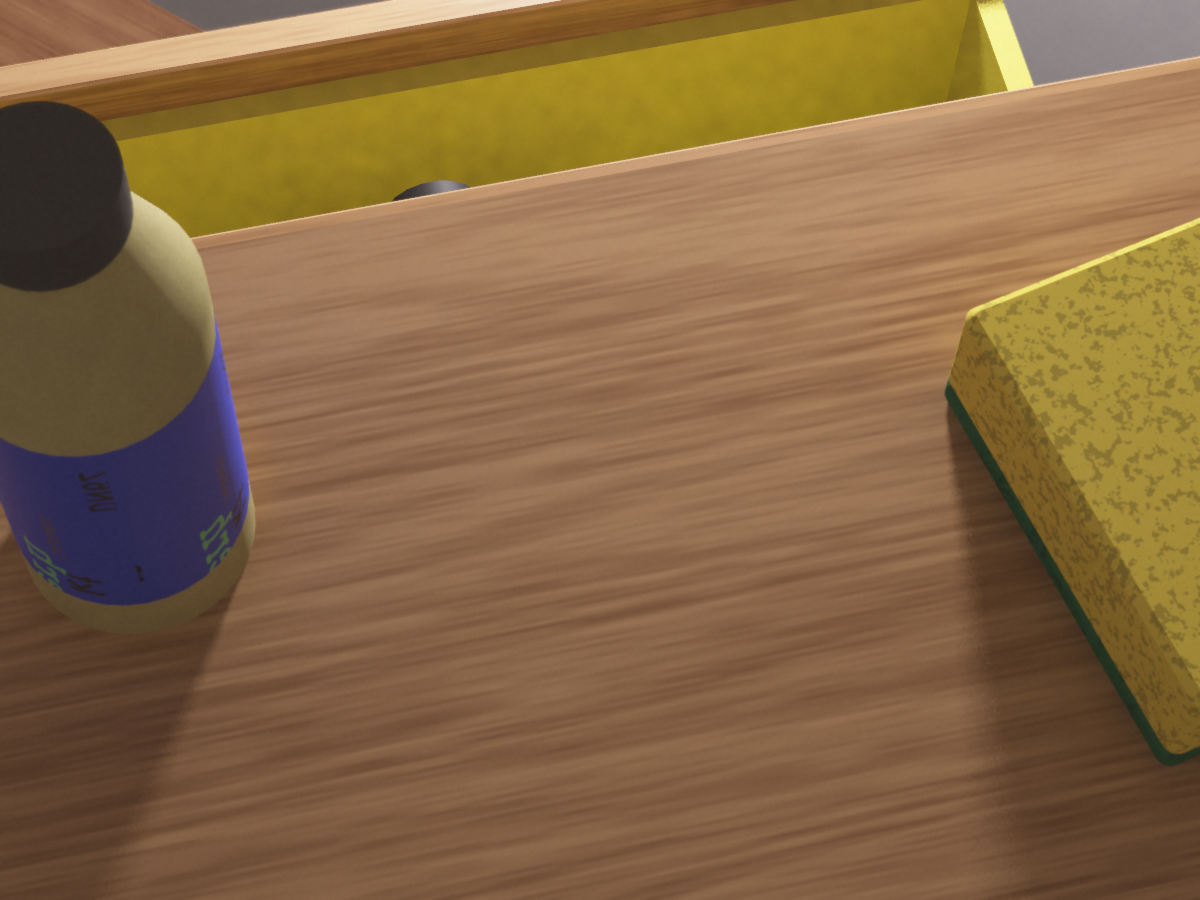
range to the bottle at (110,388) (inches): 19
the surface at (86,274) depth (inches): 18
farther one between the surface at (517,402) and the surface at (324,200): surface at (324,200)
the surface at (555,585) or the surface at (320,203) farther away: surface at (320,203)
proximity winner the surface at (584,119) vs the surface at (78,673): surface at (78,673)
